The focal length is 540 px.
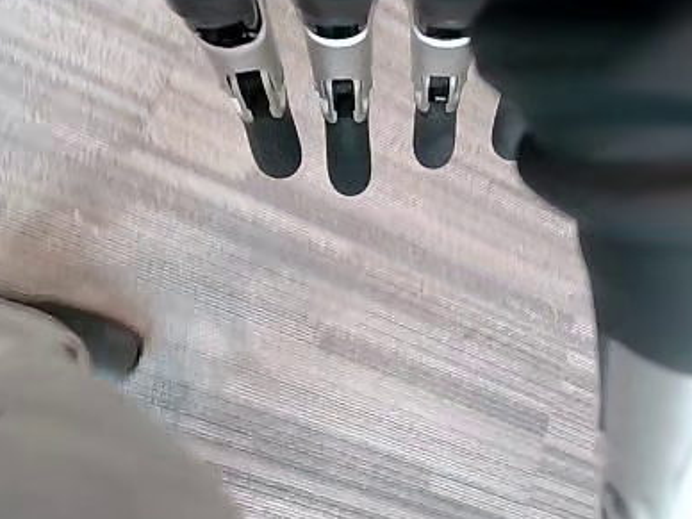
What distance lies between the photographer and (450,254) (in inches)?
23.52

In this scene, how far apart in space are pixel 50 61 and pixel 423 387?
0.480m

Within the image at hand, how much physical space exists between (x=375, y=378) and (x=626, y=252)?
52.3 cm

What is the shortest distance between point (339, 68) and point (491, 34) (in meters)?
0.090

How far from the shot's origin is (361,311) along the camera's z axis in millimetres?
567

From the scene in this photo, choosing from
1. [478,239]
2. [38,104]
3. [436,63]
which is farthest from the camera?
[478,239]

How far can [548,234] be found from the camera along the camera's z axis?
2.084ft

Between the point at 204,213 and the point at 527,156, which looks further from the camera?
the point at 204,213

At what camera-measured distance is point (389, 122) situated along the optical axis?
58.9 cm

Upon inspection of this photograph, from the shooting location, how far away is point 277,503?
53.7cm

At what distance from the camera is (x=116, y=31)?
0.521 meters

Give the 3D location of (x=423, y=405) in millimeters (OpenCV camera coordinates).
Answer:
(85, 158, 580)

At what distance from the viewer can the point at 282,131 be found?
16.3 cm

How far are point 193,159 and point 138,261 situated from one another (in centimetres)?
11.0

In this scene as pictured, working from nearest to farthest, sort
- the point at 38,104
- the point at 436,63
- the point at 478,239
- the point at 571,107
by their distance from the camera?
the point at 571,107 < the point at 436,63 < the point at 38,104 < the point at 478,239

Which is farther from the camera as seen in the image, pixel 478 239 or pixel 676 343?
pixel 478 239

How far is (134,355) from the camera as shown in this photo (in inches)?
20.01

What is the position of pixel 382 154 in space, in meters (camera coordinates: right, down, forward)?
(0.041, -0.115, 0.583)

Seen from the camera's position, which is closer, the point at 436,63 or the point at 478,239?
the point at 436,63

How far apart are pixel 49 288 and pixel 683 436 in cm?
52.5

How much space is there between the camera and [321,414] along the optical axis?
0.551 m

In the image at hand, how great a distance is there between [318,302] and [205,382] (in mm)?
132

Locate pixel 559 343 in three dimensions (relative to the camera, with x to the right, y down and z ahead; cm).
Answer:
(25.5, 10.0, 62.8)
